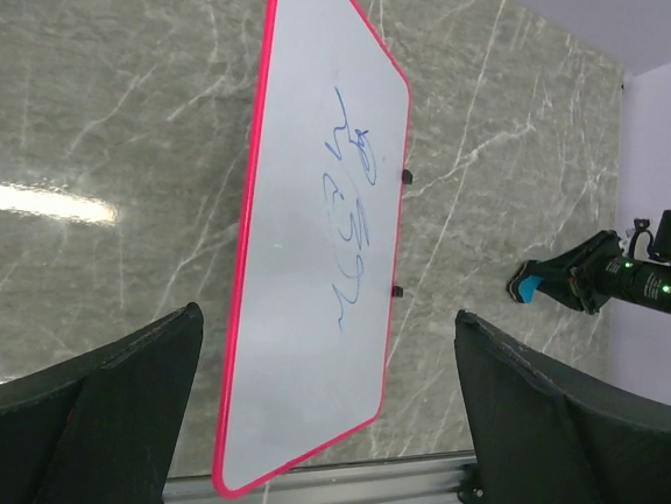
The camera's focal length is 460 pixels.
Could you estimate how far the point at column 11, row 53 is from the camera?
16.4 inches.
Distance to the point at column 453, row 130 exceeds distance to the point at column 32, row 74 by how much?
9.3 inches.
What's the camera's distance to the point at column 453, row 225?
25.7 inches.
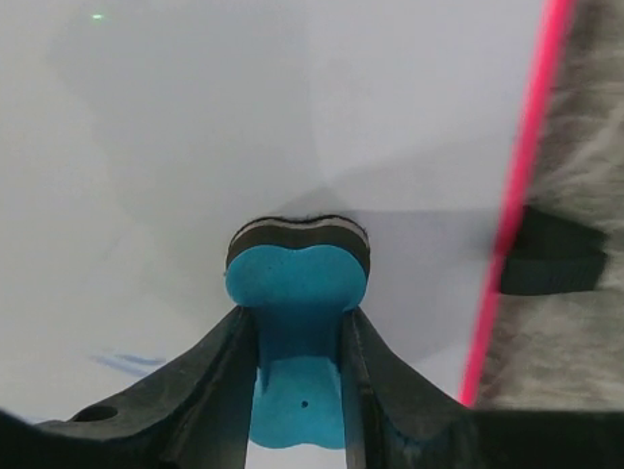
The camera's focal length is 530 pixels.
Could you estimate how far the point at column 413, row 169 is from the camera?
5.8 inches.
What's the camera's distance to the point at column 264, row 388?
5.9 inches.
